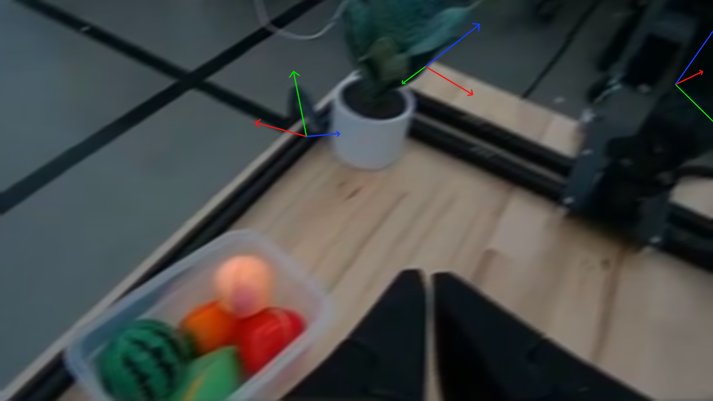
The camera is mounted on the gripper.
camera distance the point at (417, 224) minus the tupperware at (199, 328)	0.16 m.
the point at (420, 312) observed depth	0.08 m.
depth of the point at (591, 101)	2.43 m.
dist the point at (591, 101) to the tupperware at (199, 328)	2.39 m.
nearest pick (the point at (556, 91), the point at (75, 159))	The point at (75, 159).
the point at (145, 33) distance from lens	2.41 m.
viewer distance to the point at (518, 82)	2.48 m.
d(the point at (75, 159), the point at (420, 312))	1.98 m.
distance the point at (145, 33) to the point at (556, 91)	1.87 m.
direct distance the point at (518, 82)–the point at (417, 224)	2.07 m.
